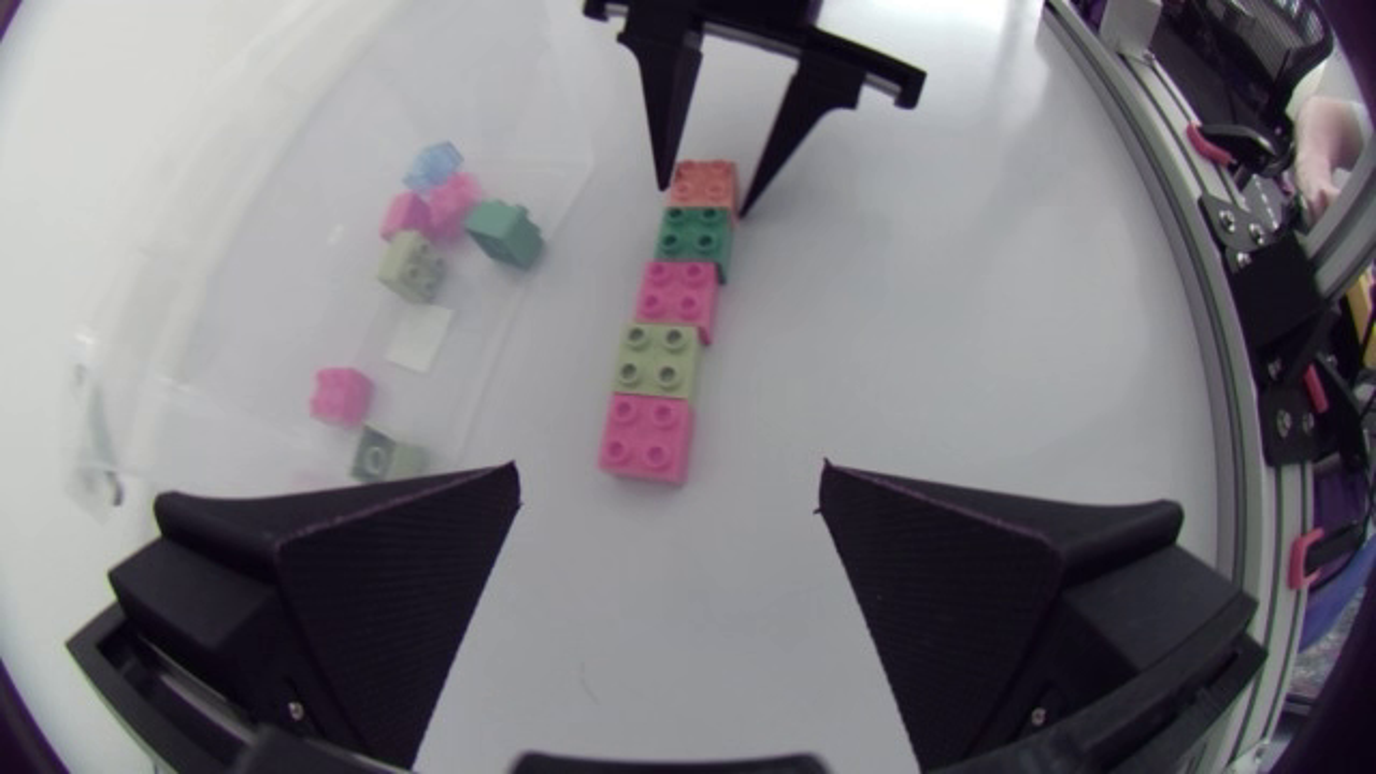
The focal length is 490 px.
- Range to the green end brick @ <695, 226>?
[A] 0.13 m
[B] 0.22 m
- [B] 0.22 m
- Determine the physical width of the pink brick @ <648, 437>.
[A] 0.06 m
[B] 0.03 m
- [B] 0.03 m
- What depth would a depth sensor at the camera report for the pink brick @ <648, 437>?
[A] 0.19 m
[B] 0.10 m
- [A] 0.19 m
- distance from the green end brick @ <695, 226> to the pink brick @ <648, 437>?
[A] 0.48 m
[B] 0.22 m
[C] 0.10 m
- [C] 0.10 m
